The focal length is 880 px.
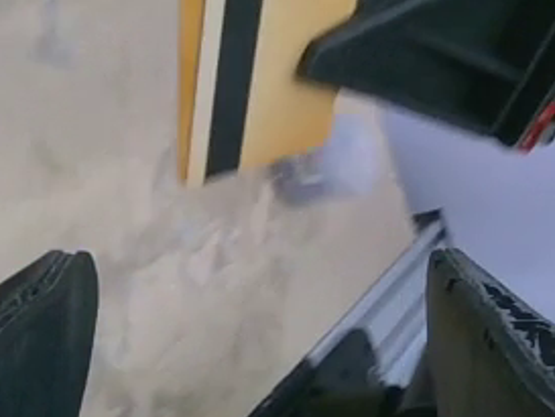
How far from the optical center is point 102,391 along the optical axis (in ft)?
1.506

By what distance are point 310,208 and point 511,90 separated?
367 mm

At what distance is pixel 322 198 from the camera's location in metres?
0.622

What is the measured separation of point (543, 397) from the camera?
0.085 m

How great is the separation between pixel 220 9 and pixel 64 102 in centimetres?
25.3

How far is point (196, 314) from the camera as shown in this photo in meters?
0.527

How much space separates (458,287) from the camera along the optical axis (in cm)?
12.3

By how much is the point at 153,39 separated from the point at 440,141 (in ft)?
1.139

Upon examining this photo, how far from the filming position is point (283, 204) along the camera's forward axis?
2.046 ft

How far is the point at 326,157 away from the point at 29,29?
0.225 meters

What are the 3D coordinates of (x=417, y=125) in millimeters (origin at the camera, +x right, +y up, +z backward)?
(129, 77, -795)

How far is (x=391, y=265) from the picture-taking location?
74.5 cm

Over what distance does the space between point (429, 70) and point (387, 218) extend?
47.6cm

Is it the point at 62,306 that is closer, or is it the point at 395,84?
the point at 62,306

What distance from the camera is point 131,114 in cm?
50.6

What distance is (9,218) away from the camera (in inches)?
16.70

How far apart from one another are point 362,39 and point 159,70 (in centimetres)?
29.2

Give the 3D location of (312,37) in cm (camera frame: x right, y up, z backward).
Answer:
(1.0, 5.0, -25.4)

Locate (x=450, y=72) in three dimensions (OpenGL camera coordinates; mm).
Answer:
(58, 46, -288)
